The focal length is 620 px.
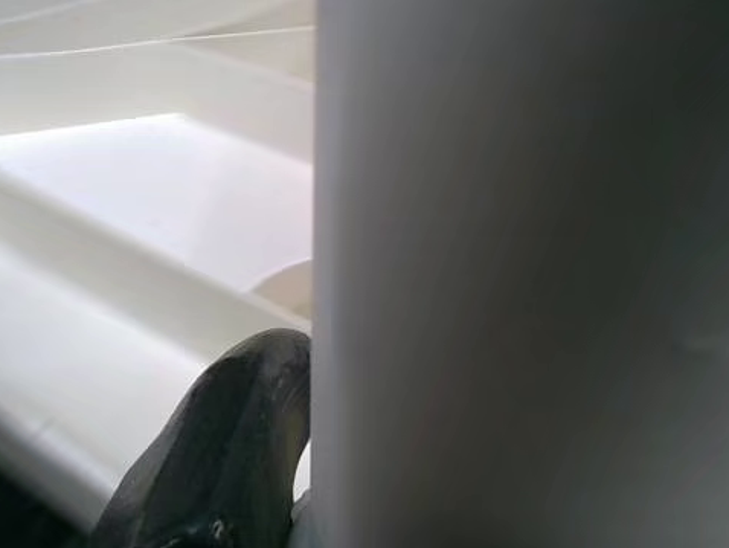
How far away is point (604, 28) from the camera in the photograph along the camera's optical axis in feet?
0.202

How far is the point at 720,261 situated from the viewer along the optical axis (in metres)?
0.073

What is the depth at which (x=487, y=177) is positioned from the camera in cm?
7.0

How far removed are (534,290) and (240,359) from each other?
0.039 meters

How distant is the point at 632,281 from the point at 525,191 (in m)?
0.017

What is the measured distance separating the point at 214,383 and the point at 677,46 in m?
0.063

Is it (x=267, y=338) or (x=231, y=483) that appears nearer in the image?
(x=231, y=483)

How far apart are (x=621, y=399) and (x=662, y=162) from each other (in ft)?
0.091

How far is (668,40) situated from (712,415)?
0.129ft

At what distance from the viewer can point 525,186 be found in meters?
0.069

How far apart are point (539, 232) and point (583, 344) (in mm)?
14

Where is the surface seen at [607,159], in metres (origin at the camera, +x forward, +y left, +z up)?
(0.068, -0.027, 0.013)

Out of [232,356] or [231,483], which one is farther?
[232,356]

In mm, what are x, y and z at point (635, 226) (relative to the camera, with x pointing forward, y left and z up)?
(72, -32, 6)

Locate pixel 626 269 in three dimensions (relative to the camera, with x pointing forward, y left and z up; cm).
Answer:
(7.3, -3.1, 0.1)

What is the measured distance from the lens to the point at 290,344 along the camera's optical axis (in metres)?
0.082

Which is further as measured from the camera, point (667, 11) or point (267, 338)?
point (267, 338)

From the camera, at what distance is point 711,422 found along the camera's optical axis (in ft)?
0.212

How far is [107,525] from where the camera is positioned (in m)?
0.060

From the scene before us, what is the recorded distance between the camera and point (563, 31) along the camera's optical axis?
6.4 centimetres

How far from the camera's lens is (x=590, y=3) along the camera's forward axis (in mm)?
62
